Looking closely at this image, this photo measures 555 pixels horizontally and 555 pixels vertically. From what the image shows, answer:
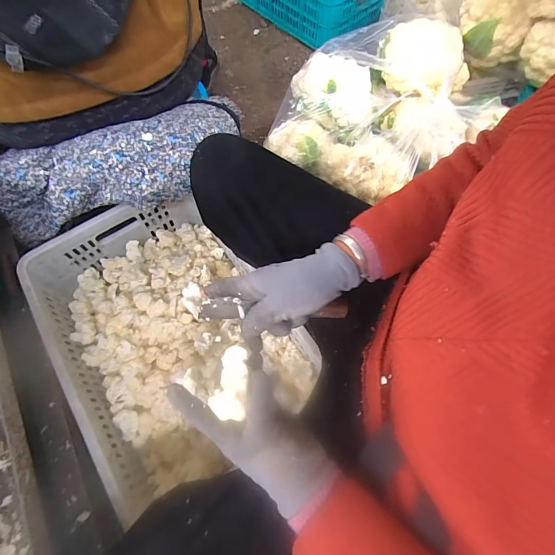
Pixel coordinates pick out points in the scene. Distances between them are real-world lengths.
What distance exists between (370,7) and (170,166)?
3.829 feet

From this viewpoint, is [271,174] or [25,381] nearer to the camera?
[271,174]

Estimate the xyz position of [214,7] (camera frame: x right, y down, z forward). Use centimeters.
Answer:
(-26.6, -114.1, 136.8)

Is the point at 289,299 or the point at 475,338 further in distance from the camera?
the point at 289,299

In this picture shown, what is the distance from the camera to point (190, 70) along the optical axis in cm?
56.4

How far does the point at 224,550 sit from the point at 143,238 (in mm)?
584

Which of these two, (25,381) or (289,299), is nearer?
(289,299)

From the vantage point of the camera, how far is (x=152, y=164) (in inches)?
21.21

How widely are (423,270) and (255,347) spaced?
21.9 cm

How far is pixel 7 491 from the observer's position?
36.5cm

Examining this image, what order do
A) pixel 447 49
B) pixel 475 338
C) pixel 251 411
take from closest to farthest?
pixel 475 338 → pixel 251 411 → pixel 447 49

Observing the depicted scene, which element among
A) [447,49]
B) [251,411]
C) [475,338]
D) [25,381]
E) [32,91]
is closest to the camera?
[475,338]

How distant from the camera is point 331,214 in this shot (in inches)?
17.40

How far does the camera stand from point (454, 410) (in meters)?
0.181

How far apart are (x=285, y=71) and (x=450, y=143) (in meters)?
0.804

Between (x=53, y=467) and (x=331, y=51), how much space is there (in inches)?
32.67

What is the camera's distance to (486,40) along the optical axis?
0.677m

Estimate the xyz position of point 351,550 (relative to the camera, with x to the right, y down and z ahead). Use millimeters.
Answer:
(55, 204, 262)

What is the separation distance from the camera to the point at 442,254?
0.187 metres

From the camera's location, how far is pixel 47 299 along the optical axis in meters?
0.600

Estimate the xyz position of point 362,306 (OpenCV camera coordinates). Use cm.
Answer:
(9.9, 3.2, 39.8)

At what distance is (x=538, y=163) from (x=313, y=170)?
0.467 m

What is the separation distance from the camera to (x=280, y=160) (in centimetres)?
47.0
